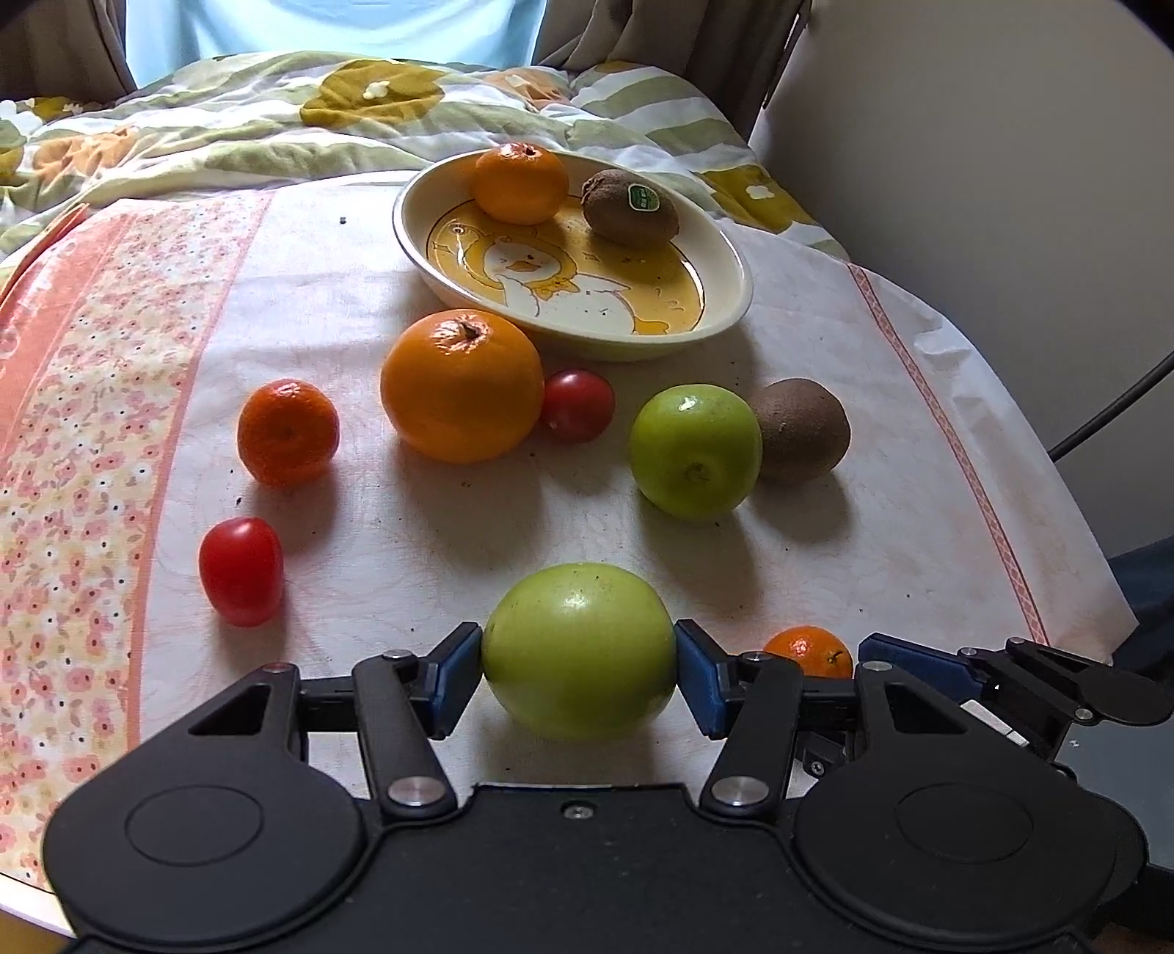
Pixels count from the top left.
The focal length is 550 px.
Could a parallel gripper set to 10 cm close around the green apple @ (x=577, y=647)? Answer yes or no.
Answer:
Yes
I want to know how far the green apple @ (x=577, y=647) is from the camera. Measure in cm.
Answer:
12.3 cm
